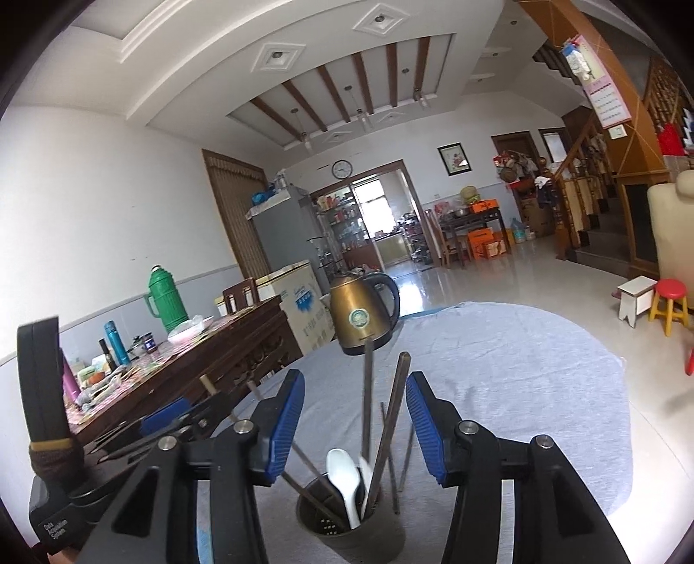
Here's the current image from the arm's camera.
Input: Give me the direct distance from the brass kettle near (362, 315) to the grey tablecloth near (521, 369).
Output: It comes to 41.6 cm.
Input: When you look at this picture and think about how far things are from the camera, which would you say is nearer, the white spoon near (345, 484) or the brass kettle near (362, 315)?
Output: The white spoon is closer.
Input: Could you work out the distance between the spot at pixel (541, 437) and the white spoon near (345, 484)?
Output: approx 19.3 cm
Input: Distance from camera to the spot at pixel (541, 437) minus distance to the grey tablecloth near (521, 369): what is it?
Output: Just about -31.4 cm.
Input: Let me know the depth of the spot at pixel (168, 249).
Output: It's roughly 165.0 cm from the lens.
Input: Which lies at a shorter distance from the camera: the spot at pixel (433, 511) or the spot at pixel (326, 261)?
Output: The nearer one is the spot at pixel (433, 511).
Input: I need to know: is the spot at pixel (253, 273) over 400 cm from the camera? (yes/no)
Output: no
